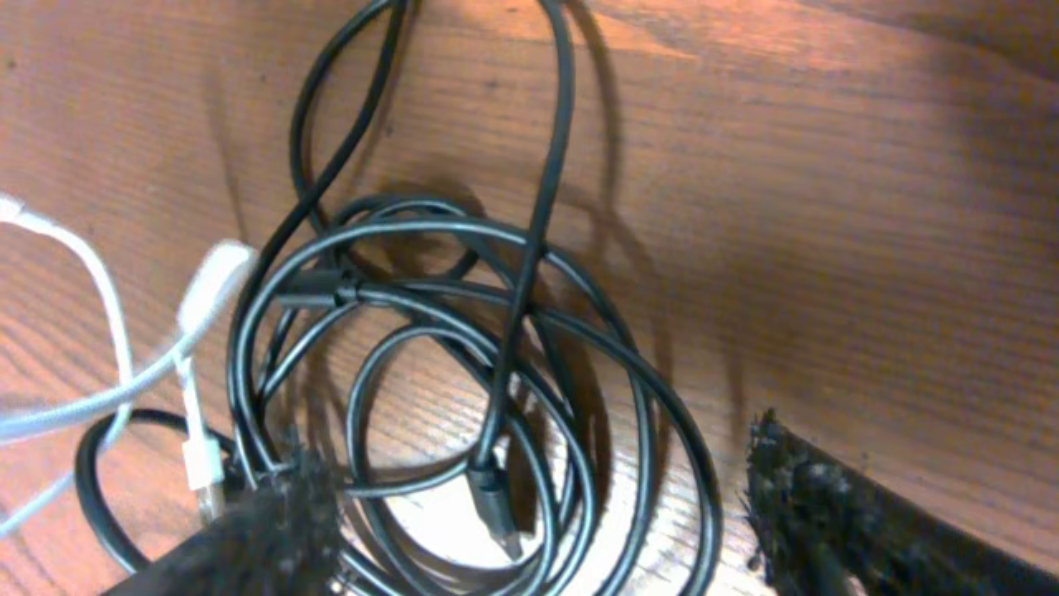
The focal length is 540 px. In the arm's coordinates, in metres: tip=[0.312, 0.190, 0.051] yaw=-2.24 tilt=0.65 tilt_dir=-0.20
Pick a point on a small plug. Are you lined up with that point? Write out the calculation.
Small plug: at (487, 479)
Going straight down, the gripper lands at: (588, 452)
Offset right in the image ≈ -0.027 m
Offset up in the image ≈ -0.009 m
Image right, in the arm's axes = (cos(yaw), sin(yaw)) = (cos(-2.24), sin(-2.24)) = (-0.620, -0.784)
Image up, in the arm's axes = (-sin(yaw), cos(yaw)) = (0.784, -0.620)
Move = offset right × image right + offset up × image up = -0.027 × (-0.620, -0.784) + (-0.009) × (0.784, -0.620) = (0.010, 0.027) m
New position = tip + move = (0.312, 0.190) + (0.010, 0.027) = (0.322, 0.217) m
Length of the move = √(0.010² + 0.027²) = 0.029 m
Lined up (within 0.02 m)? 0.029 ≥ 0.02, so no
